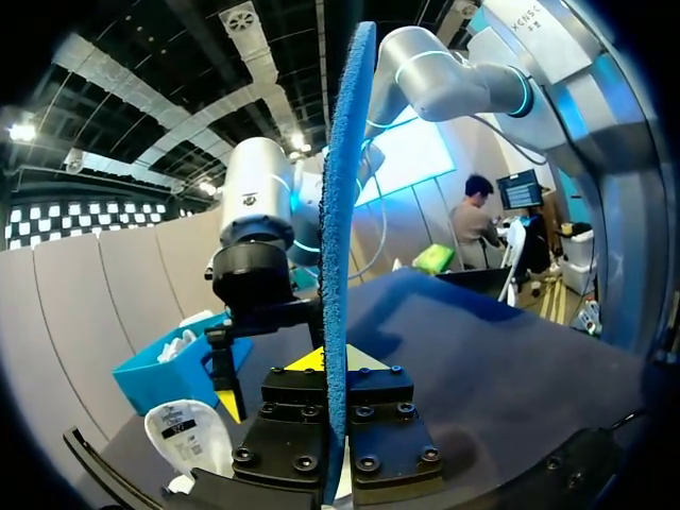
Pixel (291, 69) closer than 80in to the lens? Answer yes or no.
No.
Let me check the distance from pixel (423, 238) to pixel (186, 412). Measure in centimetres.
They're about 219.1cm apart.
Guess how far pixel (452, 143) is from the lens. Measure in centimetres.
Its depth is about 197.1cm.
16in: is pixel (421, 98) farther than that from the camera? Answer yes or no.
No.
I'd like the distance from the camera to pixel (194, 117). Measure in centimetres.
Pixel (194, 117) sits about 359.5cm away.
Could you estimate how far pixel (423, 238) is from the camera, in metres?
The camera is 2.065m from pixel (423, 238).
